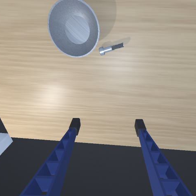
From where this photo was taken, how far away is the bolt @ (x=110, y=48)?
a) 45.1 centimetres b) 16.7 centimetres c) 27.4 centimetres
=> c
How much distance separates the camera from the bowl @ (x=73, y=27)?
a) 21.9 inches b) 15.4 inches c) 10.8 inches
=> c
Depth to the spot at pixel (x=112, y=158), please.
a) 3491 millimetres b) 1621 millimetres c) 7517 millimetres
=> b
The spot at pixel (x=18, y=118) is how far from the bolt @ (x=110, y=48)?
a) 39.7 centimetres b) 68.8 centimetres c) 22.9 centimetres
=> a
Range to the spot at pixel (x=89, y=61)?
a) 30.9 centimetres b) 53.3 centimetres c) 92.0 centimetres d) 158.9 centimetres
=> a
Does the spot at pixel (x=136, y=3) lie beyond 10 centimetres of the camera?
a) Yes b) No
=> a
